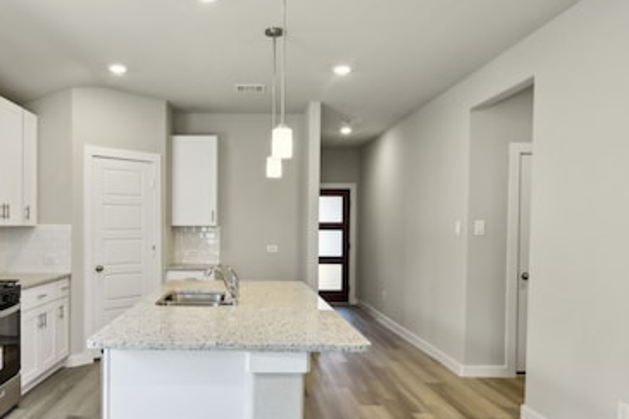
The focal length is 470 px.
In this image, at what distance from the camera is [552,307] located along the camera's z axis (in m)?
3.21

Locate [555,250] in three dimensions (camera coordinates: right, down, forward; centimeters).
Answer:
(146, 27, 321)

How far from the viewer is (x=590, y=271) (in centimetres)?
291

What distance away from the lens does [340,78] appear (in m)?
4.29

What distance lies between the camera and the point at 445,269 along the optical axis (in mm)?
4741

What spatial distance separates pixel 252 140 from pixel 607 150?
346cm

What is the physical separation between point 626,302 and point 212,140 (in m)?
3.74

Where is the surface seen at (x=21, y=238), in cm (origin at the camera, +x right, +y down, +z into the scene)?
(-266, 26, 389)

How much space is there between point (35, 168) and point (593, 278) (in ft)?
13.9

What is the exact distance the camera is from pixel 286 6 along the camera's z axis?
290cm

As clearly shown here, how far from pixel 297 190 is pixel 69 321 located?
2.80 metres

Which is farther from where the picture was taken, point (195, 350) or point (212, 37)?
point (212, 37)

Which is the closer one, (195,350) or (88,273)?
(195,350)

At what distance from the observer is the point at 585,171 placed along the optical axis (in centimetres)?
300

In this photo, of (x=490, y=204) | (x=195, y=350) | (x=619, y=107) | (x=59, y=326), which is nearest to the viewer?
(x=195, y=350)

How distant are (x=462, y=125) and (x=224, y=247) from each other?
271cm

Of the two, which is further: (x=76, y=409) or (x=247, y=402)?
(x=76, y=409)

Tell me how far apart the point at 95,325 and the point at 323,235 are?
190 inches

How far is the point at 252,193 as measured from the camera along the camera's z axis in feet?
17.7

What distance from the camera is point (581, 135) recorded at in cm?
305

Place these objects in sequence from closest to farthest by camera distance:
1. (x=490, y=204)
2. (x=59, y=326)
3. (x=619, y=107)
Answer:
(x=619, y=107) → (x=59, y=326) → (x=490, y=204)

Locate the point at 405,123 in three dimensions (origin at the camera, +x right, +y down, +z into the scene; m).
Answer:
(1.02, -1.00, 5.98)

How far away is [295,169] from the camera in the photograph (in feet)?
17.8
